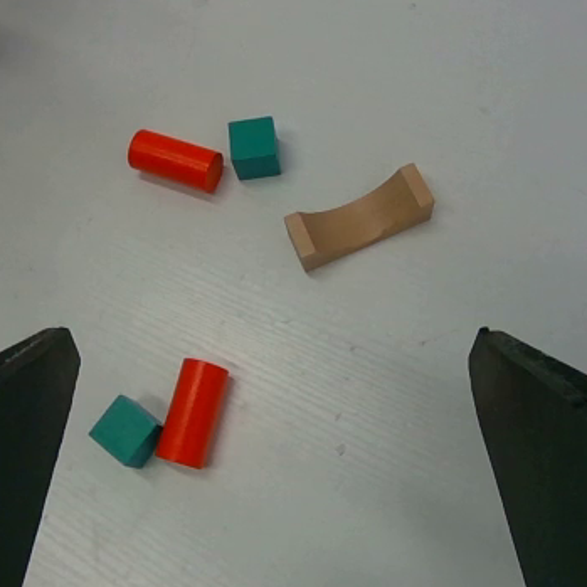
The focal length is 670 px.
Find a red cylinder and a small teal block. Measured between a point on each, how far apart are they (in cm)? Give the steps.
Red cylinder: pixel (194, 414), depth ≈ 31.7 cm
Small teal block: pixel (126, 429), depth ≈ 31.6 cm
Gap in the image plane ≈ 3.3 cm
Depth gap = 31.7 − 31.6 = 0.1 cm
Total distance = √(gap in the image plane² + depth gap²) = √(3.3² + 0.1²) = 3.3 cm
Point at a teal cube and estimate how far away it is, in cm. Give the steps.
Pixel: (253, 140)
Edge pixels: (250, 120), (258, 177)
Size in pixels = √((258 − 250)² + (177 − 120)²) = 58 px
True size ≈ 3.1 cm
Distance = focal length × true size / size in pixels = 670 × 3.1 / 58 = 35.8 cm
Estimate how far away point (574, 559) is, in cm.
9.6
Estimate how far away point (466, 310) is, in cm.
33.9
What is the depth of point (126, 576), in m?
0.315
